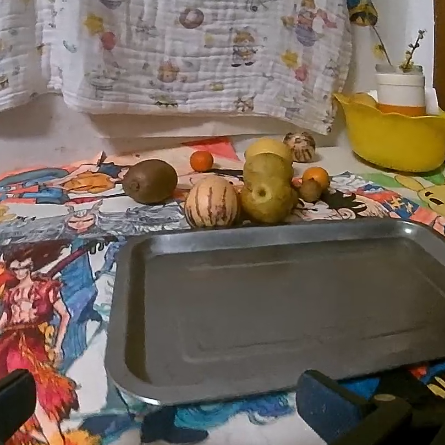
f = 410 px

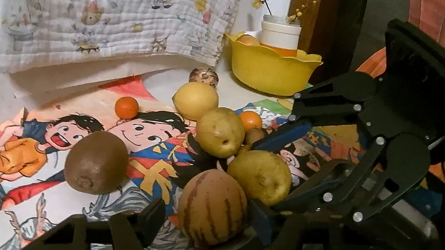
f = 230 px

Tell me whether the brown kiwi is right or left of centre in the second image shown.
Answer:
Left
